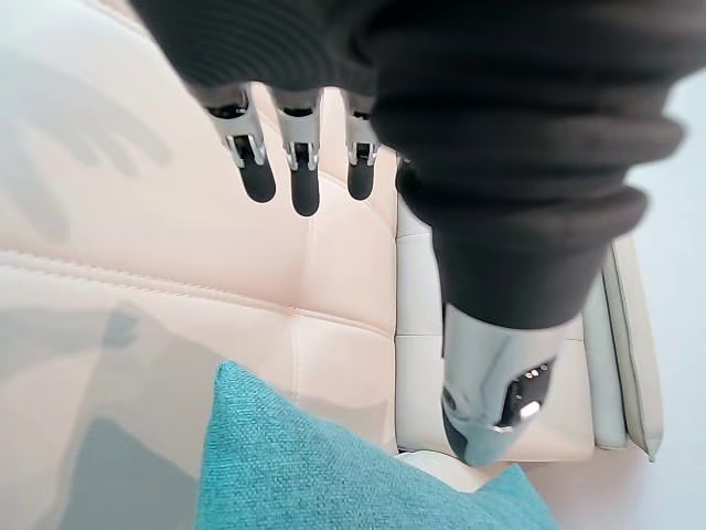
[request] Depth of the spot at <545, 438> from the viewer? Round it.
[reply] Close to 0.51 m.
[request] quick check: the spot at <62, 314> or the spot at <343, 494> closer to cam?
[reply] The nearer one is the spot at <343, 494>.
[request] Which is the more distant of the spot at <183, 156> and the spot at <42, 106>?
[reply] Probably the spot at <183, 156>.
[request] Please report the distance between the lens and the spot at <14, 358>. Round it.
[reply] The spot at <14, 358> sits about 0.16 m away.
[request] Give me the range from the camera to the spot at <68, 413>. Round it.
[reply] Roughly 0.17 m from the viewpoint.
